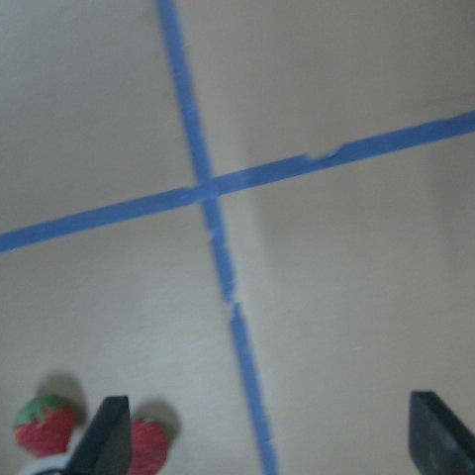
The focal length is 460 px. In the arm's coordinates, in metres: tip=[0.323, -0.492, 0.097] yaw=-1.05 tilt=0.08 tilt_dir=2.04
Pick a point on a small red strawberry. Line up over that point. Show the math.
Small red strawberry: at (45, 423)
Going straight down, the gripper lands at: (270, 325)
Error right in the image ≈ -0.124 m
Error up in the image ≈ -0.049 m
Image right, in the arm's axes = (cos(yaw), sin(yaw)) = (cos(-1.05), sin(-1.05)) = (0.498, -0.867)
Image up, in the arm's axes = (-sin(yaw), cos(yaw)) = (0.867, 0.498)
Move = error right * image right + error up * image up = -0.124 * (0.498, -0.867) + (-0.049) * (0.867, 0.498) = (-0.104, 0.083) m
Target = tip + move = (0.323, -0.492) + (-0.104, 0.083) = (0.219, -0.409) m
Length of the move = sqrt((-0.104)^2 + 0.083^2) = 0.133 m
Lined up before moving (within 0.02 m)? 0.133 >= 0.02, so no
